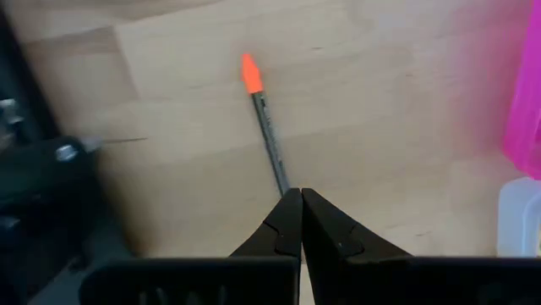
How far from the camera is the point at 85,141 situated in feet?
0.650

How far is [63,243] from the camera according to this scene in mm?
168

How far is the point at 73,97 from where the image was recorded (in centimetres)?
18.9

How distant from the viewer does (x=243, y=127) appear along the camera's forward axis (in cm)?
20.2

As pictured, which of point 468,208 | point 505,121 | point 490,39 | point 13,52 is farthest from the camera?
point 468,208

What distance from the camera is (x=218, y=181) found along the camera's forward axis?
0.214 metres

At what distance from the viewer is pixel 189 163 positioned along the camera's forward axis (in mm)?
209

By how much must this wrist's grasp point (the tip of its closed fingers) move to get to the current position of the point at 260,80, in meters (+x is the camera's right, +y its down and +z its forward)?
(-0.019, -0.070, 0.080)

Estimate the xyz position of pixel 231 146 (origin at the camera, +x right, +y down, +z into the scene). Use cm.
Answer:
(-3.1, -0.6, 20.6)

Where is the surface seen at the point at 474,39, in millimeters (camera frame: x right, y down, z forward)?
(141, -81, 189)

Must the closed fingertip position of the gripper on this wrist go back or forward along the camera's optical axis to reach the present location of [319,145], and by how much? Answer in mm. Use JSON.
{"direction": "forward", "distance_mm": 99}

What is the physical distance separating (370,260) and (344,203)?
0.176 meters

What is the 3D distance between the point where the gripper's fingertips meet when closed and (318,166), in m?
0.108

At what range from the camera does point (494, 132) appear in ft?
0.695

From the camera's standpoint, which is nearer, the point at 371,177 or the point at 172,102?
the point at 172,102

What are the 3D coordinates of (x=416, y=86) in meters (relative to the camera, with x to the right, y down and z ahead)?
(0.104, -0.050, 0.197)

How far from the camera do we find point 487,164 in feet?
0.721

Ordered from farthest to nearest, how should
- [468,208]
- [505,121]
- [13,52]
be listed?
[468,208], [505,121], [13,52]

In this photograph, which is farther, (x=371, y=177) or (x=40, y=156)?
(x=371, y=177)

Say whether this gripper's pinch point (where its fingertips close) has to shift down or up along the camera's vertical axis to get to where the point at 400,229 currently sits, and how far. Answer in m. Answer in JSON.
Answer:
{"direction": "down", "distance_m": 0.045}

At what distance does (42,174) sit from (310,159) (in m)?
0.179

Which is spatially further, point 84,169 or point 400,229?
point 400,229

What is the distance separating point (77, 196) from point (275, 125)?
5.65 inches

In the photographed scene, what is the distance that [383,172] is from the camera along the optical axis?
21.8 centimetres

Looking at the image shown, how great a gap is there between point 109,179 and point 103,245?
0.049 m

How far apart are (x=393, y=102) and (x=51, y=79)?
24.0 centimetres

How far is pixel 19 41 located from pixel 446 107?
0.973ft
